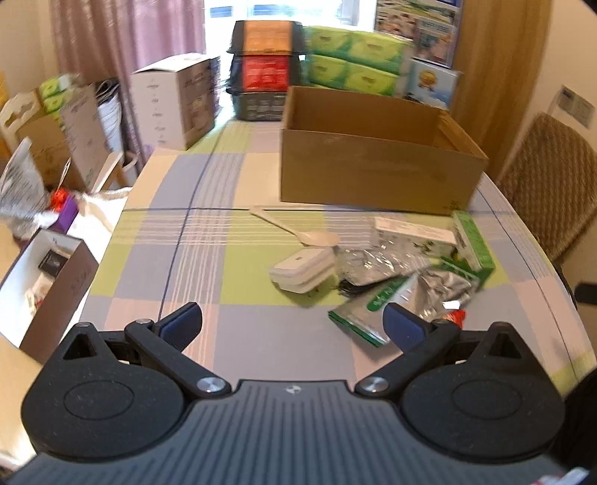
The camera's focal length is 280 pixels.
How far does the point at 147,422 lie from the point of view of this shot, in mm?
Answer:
approx. 42mm
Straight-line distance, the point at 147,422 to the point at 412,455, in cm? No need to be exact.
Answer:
approx. 5cm
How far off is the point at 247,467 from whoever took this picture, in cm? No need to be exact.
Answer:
approx. 4cm
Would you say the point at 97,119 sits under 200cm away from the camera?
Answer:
yes
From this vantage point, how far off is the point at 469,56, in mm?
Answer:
approx. 649mm
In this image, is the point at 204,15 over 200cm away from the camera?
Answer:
no
